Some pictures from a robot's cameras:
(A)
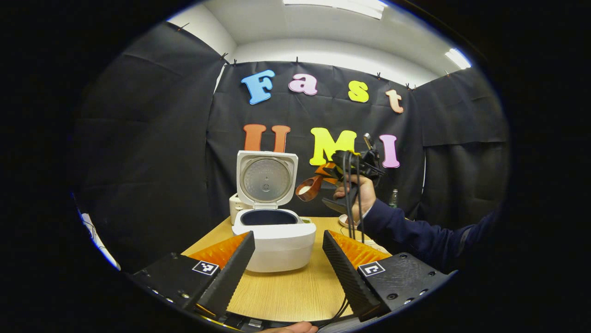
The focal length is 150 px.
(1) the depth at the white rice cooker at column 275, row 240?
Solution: 28.5 centimetres
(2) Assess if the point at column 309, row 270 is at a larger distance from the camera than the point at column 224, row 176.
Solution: no
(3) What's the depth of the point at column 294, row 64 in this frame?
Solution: 89.1 centimetres
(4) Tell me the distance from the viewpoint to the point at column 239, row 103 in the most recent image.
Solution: 87.3 centimetres
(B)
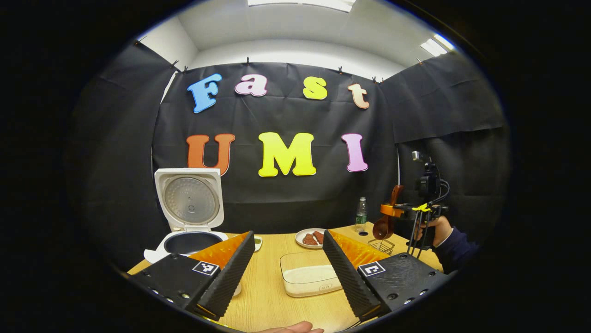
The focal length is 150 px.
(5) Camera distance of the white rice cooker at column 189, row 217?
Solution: 35.9 centimetres
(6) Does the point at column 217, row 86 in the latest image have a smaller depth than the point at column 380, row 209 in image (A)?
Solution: no
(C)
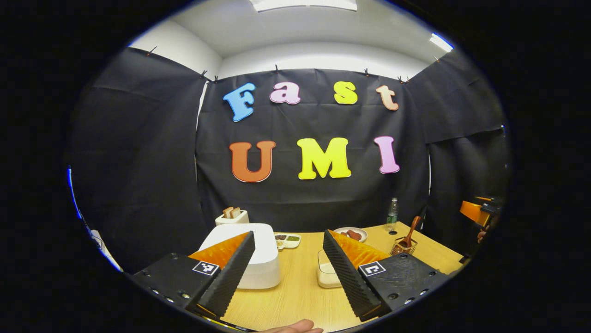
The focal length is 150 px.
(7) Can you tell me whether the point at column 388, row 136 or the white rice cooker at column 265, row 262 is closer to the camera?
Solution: the white rice cooker at column 265, row 262
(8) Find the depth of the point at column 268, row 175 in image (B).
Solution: 79.6 centimetres
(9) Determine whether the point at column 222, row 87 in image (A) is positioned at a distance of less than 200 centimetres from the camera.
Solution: yes
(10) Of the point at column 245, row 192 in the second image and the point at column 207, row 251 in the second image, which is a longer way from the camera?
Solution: the point at column 245, row 192 in the second image
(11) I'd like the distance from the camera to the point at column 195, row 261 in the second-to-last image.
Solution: 6.1 centimetres
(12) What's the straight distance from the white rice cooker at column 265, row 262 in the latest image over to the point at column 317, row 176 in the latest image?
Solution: 66.6 centimetres
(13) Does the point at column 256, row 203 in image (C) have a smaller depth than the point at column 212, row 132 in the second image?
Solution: no
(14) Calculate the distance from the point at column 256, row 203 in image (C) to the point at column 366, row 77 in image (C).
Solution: 132.8 centimetres
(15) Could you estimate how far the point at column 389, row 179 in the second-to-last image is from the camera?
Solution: 88.1 centimetres
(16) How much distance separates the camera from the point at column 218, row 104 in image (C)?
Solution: 89.5 centimetres
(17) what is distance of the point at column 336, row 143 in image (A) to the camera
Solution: 93.7 centimetres
